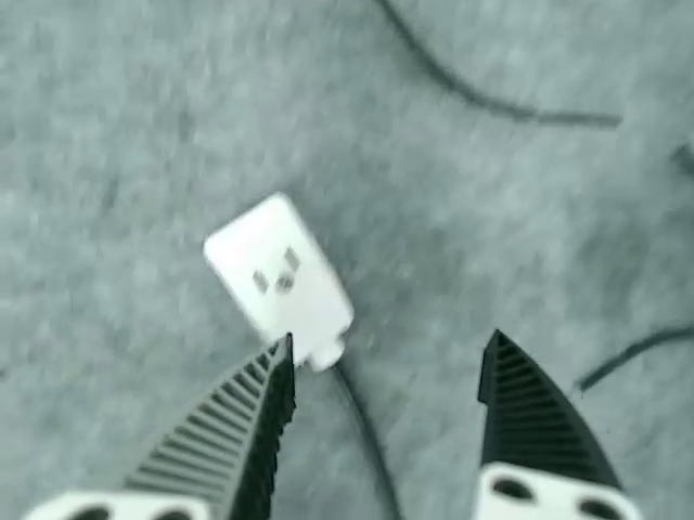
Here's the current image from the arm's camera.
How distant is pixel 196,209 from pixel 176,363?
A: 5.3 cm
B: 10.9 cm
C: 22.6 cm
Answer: A
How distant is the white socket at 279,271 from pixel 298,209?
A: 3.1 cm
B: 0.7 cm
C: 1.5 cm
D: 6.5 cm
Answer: A
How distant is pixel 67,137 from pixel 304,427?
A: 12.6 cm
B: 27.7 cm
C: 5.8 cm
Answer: A
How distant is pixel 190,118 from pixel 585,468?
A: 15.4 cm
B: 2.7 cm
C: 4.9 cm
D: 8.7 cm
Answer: A
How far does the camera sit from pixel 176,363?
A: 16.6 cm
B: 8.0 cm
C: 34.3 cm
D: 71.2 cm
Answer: A
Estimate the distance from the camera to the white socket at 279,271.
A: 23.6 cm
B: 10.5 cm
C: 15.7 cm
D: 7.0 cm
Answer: C
